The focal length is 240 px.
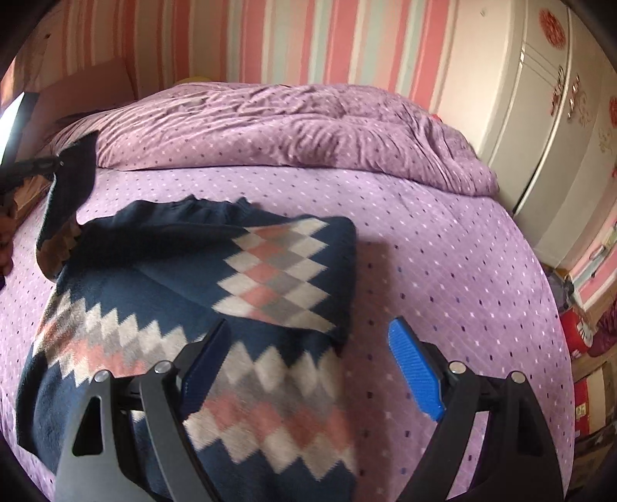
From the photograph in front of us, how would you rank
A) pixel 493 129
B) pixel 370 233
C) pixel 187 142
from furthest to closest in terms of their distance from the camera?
1. pixel 493 129
2. pixel 187 142
3. pixel 370 233

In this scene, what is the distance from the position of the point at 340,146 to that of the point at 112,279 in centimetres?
58.8

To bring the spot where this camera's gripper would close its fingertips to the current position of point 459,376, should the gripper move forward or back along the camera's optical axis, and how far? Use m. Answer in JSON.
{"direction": "back", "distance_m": 0.072}

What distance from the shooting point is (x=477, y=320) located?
12.20 inches

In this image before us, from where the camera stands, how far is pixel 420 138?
633 millimetres

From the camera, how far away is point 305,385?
0.240 metres

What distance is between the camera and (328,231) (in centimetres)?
35.5

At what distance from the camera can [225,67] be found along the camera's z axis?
110.3 cm

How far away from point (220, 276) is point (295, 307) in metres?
0.126

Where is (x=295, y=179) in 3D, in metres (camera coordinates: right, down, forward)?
(-0.033, -0.180, 0.554)

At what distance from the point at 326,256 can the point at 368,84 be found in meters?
1.337

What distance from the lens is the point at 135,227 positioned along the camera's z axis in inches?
14.87

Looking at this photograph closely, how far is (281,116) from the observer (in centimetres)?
60.5

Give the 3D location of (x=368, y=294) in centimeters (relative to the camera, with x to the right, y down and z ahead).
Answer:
(8.8, 6.0, 34.5)

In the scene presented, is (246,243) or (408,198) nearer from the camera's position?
(246,243)

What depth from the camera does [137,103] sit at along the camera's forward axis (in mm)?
671

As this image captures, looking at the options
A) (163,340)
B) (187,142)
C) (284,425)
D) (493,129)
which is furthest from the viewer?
(493,129)

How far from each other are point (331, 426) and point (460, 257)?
381 millimetres

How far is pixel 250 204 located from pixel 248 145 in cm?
20.9

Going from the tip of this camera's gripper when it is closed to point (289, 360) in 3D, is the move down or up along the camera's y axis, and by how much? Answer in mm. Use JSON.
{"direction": "down", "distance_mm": 88}

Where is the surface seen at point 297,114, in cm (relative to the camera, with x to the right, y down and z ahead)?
(-3.3, -41.5, 62.0)

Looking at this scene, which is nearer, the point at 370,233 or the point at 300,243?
the point at 300,243

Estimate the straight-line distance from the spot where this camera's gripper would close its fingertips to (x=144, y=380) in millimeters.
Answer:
91

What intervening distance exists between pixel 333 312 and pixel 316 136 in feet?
1.526

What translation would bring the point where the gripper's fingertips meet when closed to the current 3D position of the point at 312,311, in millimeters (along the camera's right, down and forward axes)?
(2, 30, 143)

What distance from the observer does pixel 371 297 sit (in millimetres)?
341

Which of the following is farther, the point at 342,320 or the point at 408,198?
the point at 408,198
